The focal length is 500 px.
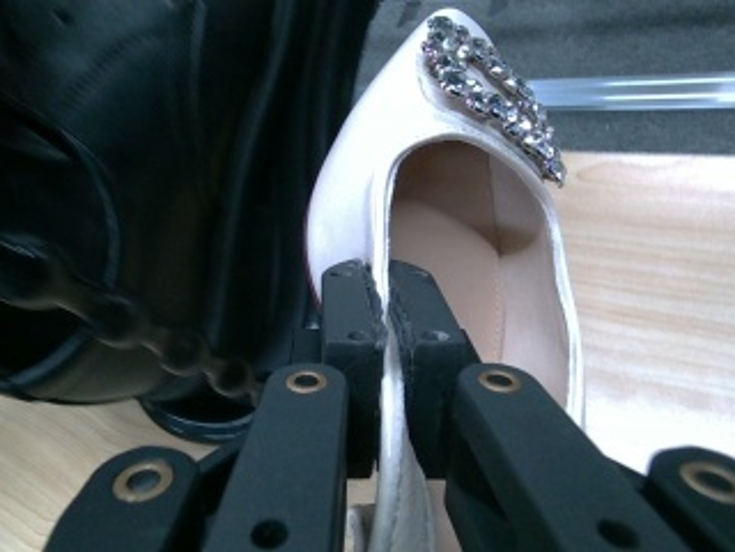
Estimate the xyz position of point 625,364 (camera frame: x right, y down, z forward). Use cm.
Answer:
(13.7, 4.7, 27.5)

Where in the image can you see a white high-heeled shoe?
[444,217]

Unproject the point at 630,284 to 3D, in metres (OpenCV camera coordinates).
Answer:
(0.148, 0.005, 0.294)

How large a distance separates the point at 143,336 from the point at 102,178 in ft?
0.178

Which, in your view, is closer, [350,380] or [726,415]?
[350,380]

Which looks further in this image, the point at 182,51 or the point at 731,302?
the point at 731,302

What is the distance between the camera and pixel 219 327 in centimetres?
19.4

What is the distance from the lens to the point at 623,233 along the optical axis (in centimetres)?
30.8

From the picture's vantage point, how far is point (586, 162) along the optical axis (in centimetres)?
33.7

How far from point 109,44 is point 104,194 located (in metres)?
0.049

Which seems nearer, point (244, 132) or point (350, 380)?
point (350, 380)

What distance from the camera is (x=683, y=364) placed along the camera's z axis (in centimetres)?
26.7

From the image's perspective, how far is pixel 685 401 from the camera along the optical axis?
25.9 cm

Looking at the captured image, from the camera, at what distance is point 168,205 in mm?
169

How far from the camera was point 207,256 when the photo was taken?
187mm

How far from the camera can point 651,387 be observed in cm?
26.7

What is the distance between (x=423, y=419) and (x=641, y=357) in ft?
0.772

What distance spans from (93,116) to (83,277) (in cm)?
6.2
